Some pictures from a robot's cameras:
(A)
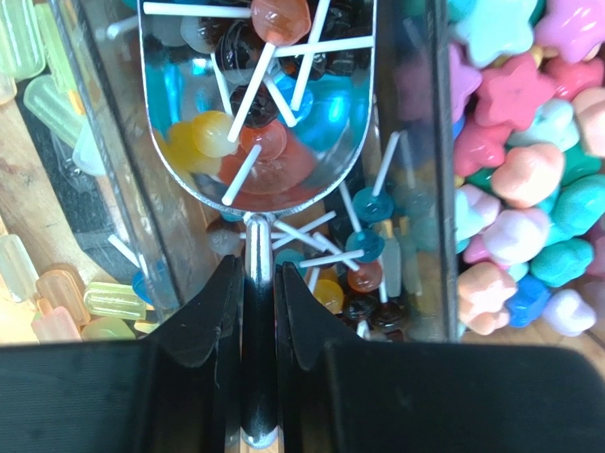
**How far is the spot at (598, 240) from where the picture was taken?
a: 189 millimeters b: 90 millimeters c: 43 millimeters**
a

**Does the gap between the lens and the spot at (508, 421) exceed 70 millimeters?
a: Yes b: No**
b

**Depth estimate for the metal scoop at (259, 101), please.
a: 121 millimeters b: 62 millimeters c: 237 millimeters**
a

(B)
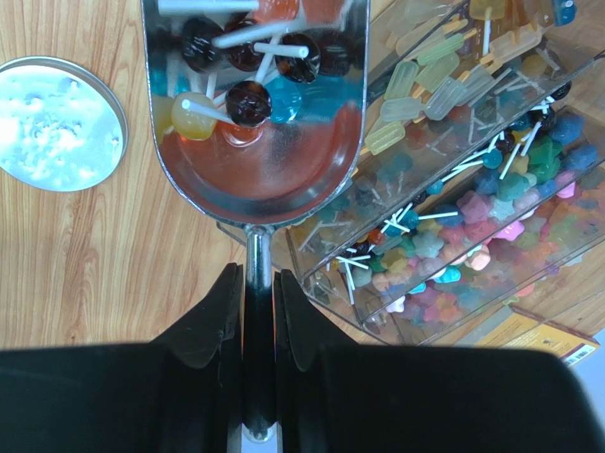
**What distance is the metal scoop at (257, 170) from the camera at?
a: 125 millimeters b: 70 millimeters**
a

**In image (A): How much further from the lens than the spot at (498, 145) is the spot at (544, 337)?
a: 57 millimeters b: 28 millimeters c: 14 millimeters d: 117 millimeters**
a

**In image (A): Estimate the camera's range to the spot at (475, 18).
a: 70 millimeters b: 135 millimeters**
b

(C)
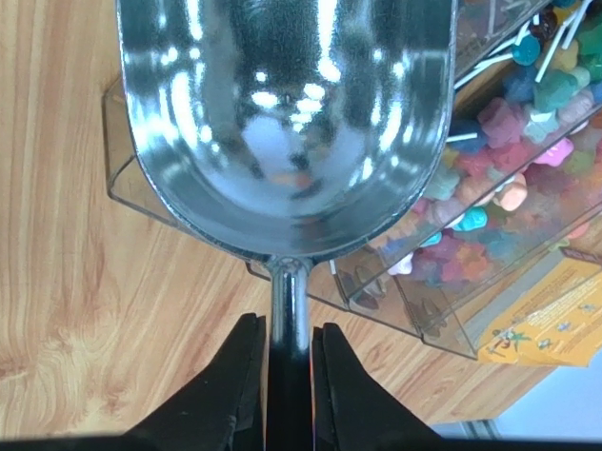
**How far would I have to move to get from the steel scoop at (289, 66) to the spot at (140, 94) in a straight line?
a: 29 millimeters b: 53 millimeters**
a

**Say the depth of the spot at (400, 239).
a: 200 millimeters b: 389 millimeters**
b

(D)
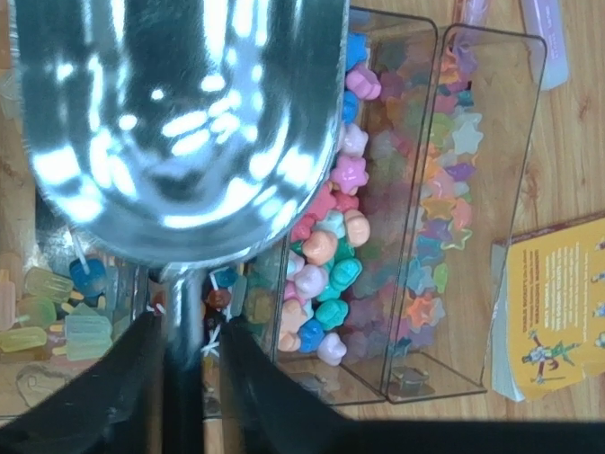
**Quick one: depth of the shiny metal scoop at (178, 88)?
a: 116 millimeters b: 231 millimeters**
a

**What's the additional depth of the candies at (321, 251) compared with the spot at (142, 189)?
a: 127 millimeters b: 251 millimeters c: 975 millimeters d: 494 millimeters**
b

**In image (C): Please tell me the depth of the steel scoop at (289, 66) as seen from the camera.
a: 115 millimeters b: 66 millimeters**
a

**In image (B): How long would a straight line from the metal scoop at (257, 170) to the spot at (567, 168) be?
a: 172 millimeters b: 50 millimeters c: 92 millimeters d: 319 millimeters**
d

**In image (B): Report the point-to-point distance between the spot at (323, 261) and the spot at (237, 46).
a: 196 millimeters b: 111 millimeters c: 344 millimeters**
a

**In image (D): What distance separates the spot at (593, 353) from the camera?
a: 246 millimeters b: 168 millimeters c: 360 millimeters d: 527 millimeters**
d

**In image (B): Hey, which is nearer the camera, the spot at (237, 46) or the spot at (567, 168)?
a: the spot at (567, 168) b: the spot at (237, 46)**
b

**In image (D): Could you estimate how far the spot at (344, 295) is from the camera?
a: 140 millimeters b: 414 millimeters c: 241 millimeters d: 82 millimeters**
b

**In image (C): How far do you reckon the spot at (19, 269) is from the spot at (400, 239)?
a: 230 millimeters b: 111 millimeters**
a

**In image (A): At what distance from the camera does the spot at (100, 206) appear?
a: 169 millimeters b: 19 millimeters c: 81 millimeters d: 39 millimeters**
a

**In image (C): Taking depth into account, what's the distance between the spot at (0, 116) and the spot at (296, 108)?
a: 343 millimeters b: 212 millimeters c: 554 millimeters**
b

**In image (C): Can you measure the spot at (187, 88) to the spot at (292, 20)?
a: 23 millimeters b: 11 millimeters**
a

